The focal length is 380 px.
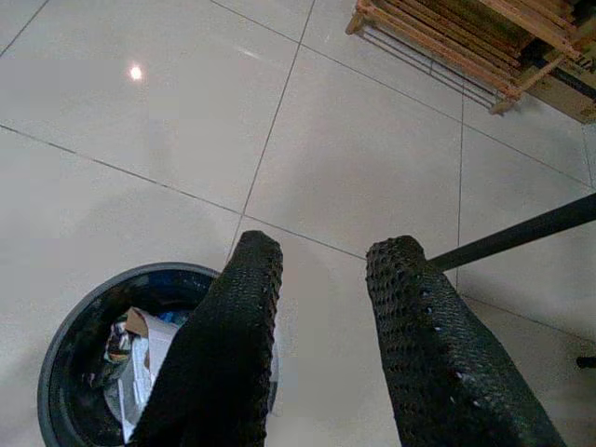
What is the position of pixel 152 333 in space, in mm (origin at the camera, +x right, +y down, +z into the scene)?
(-162, 125, 413)

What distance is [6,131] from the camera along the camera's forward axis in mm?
662

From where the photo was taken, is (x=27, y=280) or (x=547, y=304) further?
(x=547, y=304)

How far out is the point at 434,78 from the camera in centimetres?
106.1

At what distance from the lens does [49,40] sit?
0.745m

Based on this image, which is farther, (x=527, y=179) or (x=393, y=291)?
(x=527, y=179)

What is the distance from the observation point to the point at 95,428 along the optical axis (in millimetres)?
447

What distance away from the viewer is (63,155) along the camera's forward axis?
2.228 ft

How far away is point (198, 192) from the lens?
2.413 ft

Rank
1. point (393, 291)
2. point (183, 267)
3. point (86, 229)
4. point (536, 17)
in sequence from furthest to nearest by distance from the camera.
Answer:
point (536, 17), point (86, 229), point (183, 267), point (393, 291)

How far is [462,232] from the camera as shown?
903mm

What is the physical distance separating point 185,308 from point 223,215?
24.0cm

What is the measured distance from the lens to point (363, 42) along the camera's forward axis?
3.351ft

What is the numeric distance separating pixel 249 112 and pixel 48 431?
660mm

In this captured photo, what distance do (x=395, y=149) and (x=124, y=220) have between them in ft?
2.060

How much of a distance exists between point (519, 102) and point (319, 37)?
654 mm

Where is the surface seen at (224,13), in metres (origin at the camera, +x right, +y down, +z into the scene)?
(-0.180, -0.499, 0.908)

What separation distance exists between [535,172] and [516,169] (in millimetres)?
71

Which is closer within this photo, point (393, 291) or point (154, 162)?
point (393, 291)

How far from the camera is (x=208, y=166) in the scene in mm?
762

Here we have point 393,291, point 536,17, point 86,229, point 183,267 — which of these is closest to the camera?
point 393,291

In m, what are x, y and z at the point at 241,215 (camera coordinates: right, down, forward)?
(-0.114, -0.008, 0.748)

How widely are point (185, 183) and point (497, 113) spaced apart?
910 mm
